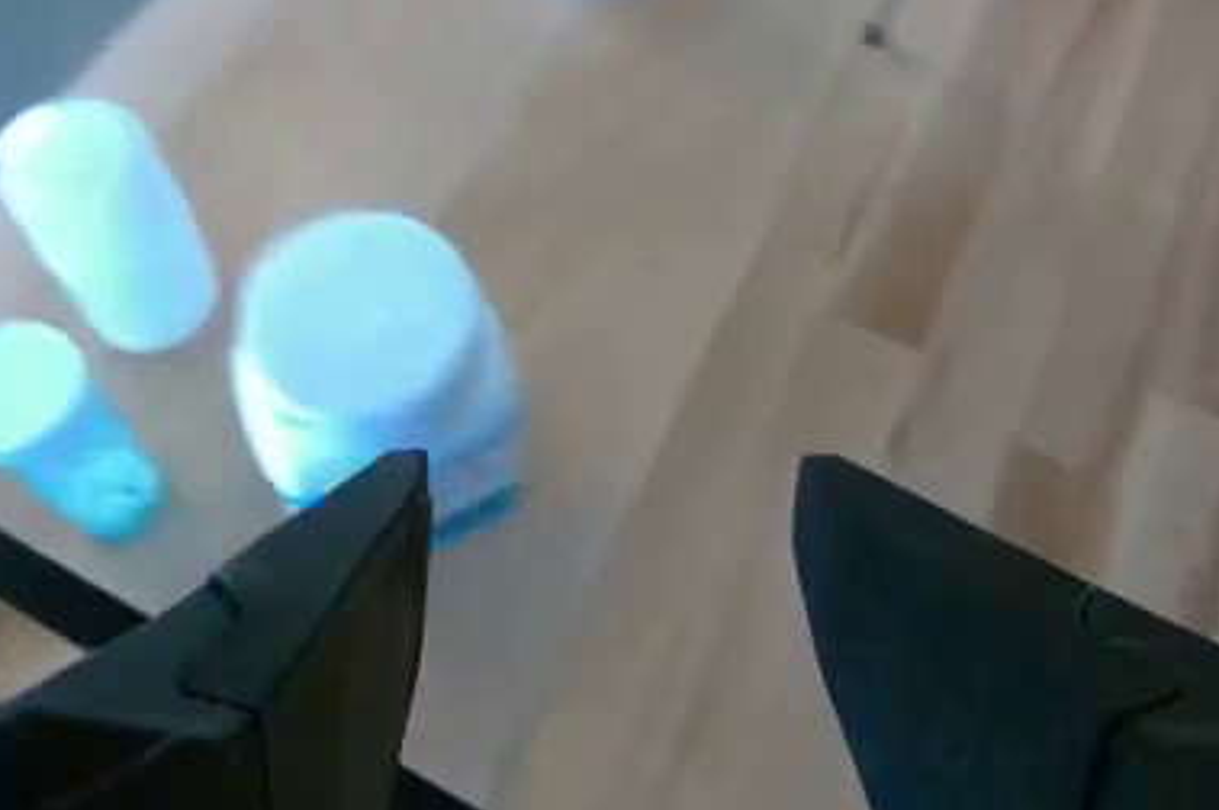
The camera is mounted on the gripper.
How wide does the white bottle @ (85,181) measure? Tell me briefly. The white bottle @ (85,181) is roughly 35 millimeters across.
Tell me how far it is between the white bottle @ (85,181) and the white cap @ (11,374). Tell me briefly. The Euclidean distance from the white bottle @ (85,181) to the white cap @ (11,374) measures 44 millimeters.
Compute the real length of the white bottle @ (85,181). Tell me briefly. The estimate for the length of the white bottle @ (85,181) is 63 millimeters.
